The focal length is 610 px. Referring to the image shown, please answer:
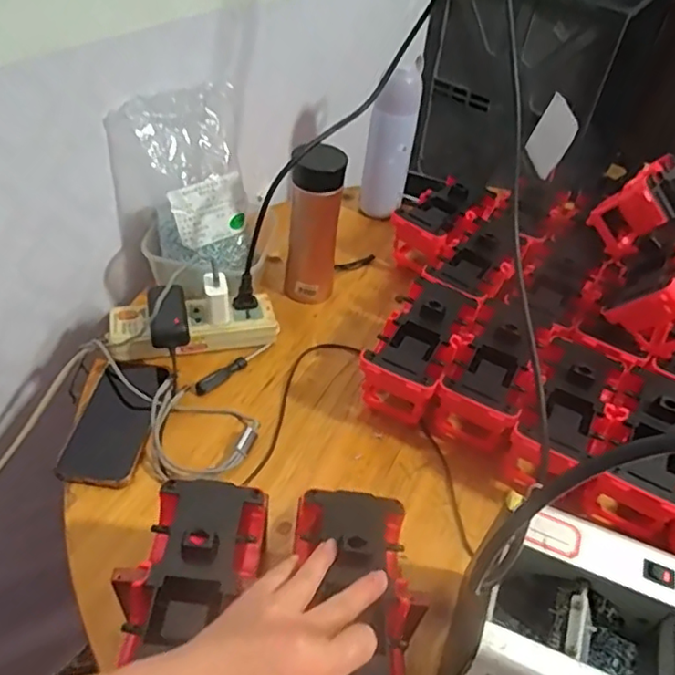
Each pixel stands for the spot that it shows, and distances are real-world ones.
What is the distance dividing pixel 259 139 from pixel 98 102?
1.032 ft

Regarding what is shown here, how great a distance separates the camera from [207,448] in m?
0.62

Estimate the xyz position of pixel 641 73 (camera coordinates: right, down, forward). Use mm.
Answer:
(685, -594, 1371)

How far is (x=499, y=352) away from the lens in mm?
622

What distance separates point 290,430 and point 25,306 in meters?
0.33

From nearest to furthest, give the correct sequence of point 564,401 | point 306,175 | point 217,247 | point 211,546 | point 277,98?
1. point 211,546
2. point 564,401
3. point 306,175
4. point 217,247
5. point 277,98

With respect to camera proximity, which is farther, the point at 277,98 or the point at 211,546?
the point at 277,98

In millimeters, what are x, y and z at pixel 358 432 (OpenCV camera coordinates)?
(23, 102, 654)

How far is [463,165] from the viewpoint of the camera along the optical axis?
4.293 ft

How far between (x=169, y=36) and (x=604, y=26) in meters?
0.73

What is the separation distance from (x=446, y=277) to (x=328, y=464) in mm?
263

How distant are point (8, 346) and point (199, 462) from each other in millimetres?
269

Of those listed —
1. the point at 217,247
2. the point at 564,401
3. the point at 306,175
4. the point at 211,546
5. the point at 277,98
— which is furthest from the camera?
the point at 277,98

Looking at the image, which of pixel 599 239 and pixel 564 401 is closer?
pixel 564 401

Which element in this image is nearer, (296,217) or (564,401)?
(564,401)

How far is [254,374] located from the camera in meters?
0.69

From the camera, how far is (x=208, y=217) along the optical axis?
0.72 meters

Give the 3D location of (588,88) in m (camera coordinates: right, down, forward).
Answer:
(0.444, -0.441, 1.077)

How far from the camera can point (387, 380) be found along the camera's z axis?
60.4 cm

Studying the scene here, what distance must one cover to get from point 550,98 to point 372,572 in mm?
995

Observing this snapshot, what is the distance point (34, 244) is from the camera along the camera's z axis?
650 mm

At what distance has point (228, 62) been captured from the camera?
0.77 meters

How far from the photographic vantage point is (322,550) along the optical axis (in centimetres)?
41.5
